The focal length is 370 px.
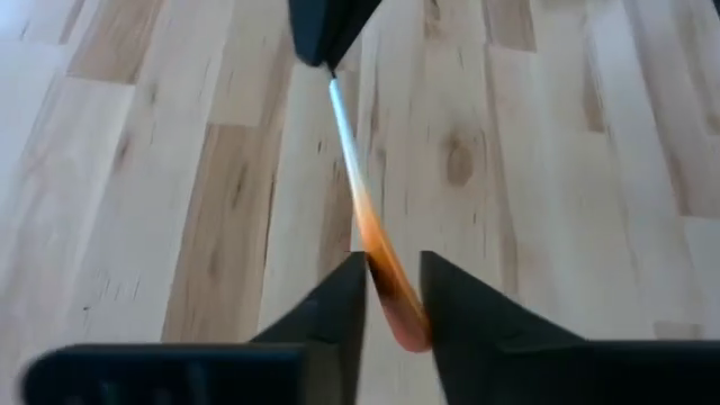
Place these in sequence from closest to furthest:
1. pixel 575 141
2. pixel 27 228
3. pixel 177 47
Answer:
pixel 27 228
pixel 177 47
pixel 575 141

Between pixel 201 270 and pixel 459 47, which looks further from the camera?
pixel 459 47

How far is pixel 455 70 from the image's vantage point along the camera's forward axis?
9.92 inches

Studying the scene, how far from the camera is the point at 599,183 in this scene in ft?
0.786

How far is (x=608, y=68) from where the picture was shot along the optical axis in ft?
0.907

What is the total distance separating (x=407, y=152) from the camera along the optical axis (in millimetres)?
225

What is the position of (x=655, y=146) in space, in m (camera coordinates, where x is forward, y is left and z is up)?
(0.258, -0.210, 0.042)

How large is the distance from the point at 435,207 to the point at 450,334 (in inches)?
5.56

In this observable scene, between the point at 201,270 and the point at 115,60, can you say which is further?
the point at 115,60

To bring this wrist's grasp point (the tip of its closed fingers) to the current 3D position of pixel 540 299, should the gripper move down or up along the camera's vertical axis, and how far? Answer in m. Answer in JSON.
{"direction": "down", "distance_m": 0.035}

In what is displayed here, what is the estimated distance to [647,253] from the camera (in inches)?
8.98

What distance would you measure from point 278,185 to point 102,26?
5.90 inches

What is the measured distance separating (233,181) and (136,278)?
0.067 meters

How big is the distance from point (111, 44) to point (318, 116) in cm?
13.2

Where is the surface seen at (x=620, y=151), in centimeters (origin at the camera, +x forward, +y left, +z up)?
(25.1, -18.0, 3.8)

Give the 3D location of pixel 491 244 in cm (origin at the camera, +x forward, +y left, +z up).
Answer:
(21.3, -7.5, -2.3)

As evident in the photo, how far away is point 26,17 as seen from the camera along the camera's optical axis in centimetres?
21.5

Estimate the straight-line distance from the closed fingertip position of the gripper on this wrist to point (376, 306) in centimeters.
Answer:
8.9

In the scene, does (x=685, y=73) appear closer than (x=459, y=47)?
No

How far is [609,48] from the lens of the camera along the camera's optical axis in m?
0.284

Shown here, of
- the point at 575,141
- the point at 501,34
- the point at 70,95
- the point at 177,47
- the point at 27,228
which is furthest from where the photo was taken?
the point at 501,34

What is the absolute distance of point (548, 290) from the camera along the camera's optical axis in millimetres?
210

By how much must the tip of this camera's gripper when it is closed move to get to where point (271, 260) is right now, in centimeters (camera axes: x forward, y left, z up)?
(8.1, 5.8, -1.0)

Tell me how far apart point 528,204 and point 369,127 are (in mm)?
110

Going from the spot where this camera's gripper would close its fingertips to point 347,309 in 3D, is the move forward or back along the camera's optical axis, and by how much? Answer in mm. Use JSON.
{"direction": "back", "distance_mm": 41}

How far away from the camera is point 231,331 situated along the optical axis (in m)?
0.177

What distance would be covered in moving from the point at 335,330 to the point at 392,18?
0.252 metres
